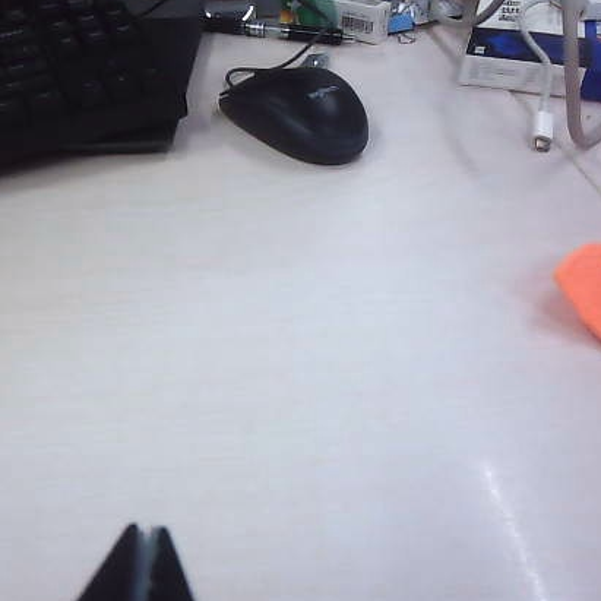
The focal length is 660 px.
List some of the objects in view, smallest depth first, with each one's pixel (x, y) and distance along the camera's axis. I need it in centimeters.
black computer mouse: [307, 114]; 38.3 cm
black pen: [256, 28]; 55.6 cm

